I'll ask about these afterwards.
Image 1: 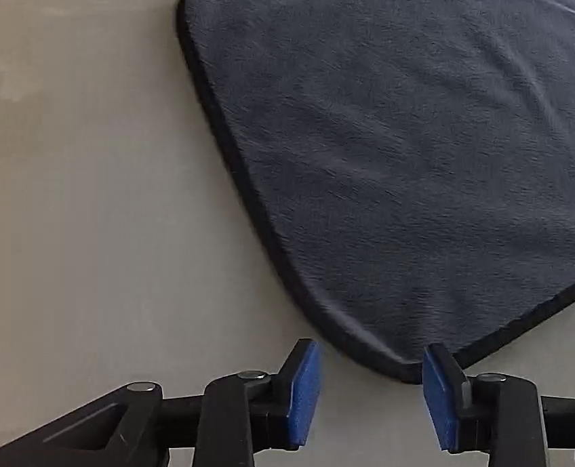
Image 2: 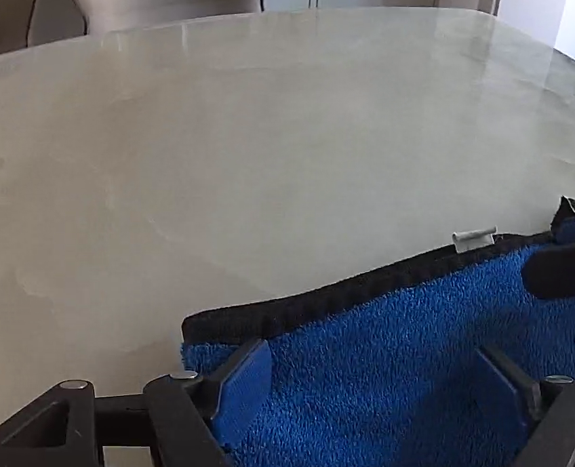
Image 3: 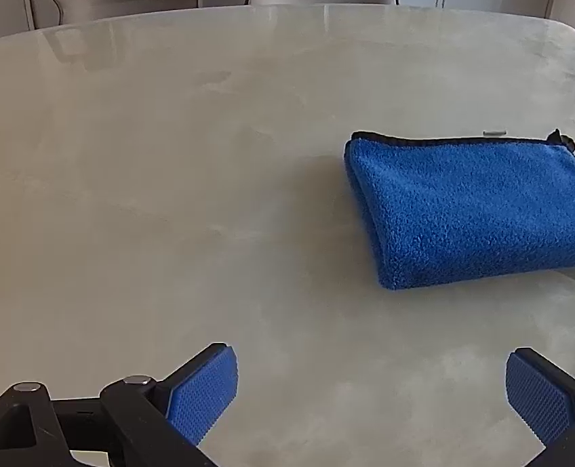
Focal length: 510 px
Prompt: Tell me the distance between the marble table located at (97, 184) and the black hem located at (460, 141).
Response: 282 mm

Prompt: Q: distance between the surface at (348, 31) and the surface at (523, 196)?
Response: 384 mm

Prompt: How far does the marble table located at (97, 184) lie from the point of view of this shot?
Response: 379 mm

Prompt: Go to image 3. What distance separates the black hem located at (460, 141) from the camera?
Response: 376 mm

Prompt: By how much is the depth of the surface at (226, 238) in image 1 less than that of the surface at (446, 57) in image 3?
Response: 326 mm

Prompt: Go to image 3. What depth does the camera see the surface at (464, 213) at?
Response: 307 mm

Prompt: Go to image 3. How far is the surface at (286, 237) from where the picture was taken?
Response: 328 mm

